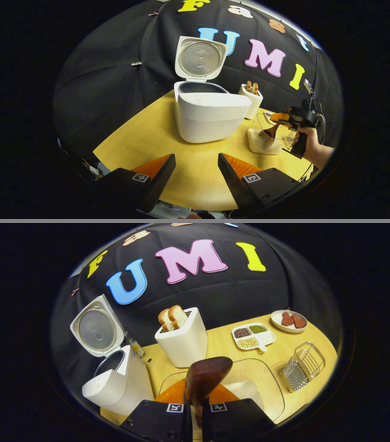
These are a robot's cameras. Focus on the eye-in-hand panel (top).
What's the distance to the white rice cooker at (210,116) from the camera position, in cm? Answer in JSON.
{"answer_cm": 23.8}
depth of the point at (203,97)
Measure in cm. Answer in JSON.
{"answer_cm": 23.4}
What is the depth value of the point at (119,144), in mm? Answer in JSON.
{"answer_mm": 251}
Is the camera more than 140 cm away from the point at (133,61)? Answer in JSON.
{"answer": false}
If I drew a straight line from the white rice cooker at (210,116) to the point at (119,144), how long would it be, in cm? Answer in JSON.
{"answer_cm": 32.7}
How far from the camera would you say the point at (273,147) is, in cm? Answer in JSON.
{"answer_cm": 28.7}
